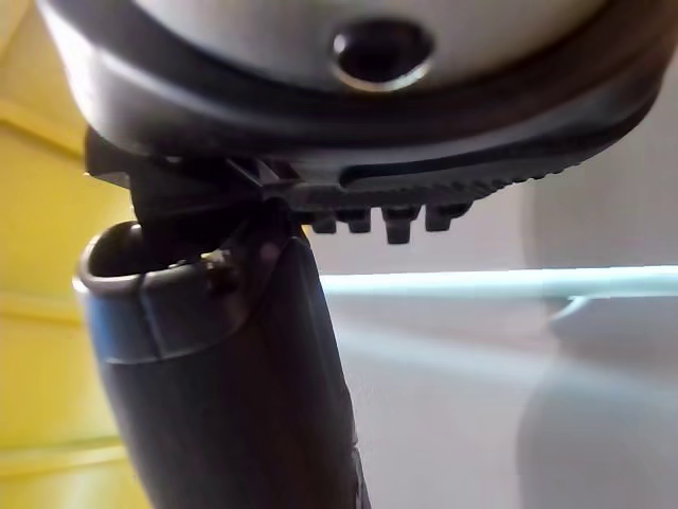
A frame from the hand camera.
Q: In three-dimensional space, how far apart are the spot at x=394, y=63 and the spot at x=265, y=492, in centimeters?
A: 9.5
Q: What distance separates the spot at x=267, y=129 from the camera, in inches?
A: 2.3
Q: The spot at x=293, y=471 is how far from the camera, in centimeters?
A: 7.6
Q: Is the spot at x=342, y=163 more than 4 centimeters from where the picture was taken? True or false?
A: True
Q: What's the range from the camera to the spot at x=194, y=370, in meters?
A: 0.068
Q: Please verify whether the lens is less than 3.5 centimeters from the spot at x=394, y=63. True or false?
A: False
